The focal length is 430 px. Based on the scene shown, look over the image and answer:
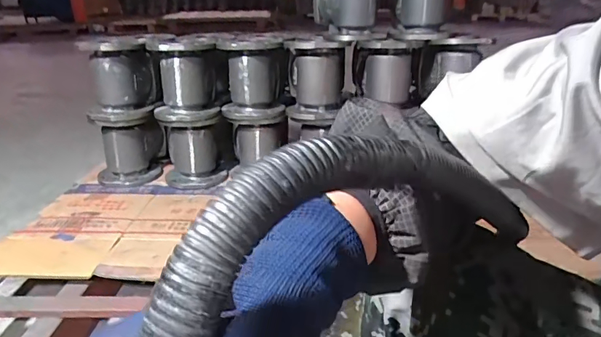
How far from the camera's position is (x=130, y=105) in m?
1.169

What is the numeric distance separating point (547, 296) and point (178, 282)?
1.070ft

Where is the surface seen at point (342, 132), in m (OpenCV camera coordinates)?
(0.026, -0.023, 0.275)

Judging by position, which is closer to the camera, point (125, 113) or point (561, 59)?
point (561, 59)

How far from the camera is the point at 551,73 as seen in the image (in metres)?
0.248

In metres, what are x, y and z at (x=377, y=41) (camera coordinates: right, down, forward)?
(0.193, -0.316, 1.080)

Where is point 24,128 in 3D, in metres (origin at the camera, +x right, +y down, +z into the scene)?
(-1.376, -0.201, 2.162)

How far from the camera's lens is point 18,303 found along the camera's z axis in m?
0.786

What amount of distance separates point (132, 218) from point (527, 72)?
0.979m

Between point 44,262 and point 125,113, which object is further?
point 125,113

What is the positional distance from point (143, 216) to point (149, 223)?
35mm

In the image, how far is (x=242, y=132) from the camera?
124.7 cm

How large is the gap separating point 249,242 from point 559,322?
0.309 meters

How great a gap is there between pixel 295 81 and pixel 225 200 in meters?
1.114

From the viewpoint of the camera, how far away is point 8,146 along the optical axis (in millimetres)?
1936

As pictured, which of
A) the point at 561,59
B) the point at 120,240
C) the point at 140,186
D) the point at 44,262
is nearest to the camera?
the point at 561,59

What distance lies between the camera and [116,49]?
110.8 centimetres

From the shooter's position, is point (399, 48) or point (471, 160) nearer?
point (471, 160)

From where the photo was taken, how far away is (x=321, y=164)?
0.491 feet

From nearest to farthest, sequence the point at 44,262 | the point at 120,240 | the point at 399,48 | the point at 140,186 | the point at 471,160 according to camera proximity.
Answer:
the point at 471,160 → the point at 44,262 → the point at 120,240 → the point at 399,48 → the point at 140,186

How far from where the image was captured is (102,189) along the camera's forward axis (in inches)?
47.99

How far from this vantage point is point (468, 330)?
1.158ft

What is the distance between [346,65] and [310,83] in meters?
0.117
